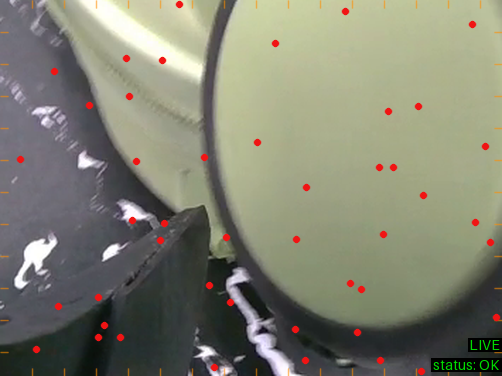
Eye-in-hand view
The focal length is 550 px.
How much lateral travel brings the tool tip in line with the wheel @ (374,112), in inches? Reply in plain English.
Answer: Something like 0.3 in to the right.
